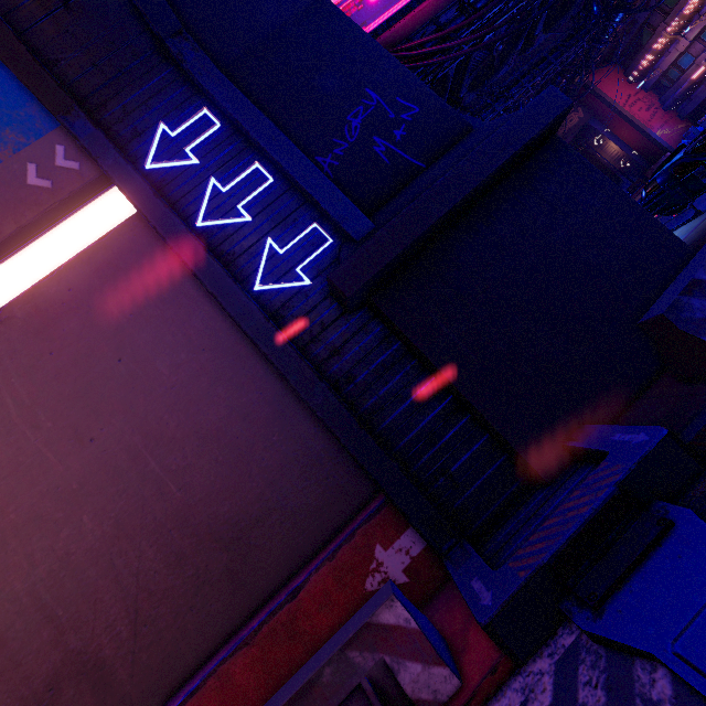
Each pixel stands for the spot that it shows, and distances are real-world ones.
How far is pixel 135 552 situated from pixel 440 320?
18.0ft

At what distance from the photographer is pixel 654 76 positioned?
36094 mm

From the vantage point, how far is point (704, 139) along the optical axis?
1035 cm

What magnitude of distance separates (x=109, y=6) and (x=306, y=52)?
3.07 m

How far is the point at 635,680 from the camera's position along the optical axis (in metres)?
2.29

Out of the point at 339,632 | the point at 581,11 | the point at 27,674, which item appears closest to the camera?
the point at 339,632

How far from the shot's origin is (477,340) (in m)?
4.81

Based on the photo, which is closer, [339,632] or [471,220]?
[339,632]

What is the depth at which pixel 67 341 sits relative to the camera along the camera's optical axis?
577 cm

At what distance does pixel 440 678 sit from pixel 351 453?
2352 millimetres

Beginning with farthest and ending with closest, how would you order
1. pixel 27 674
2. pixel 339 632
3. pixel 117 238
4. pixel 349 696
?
1. pixel 117 238
2. pixel 27 674
3. pixel 339 632
4. pixel 349 696

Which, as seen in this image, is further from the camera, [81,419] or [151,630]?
[81,419]

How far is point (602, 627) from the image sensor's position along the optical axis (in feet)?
8.54

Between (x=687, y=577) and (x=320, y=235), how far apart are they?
17.7 ft

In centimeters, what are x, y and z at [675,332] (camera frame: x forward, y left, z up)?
(381, -348, 22)

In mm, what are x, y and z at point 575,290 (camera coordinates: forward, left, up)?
(4914, -3094, 868)

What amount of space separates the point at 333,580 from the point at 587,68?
41.6 metres

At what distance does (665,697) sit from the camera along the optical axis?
2.11 meters

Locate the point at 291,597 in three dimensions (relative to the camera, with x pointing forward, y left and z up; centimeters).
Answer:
(453, 79, -314)

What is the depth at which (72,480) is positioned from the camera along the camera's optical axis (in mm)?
5285

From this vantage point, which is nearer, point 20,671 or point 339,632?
point 339,632

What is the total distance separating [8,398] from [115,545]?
2871mm

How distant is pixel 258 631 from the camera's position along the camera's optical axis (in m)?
4.44
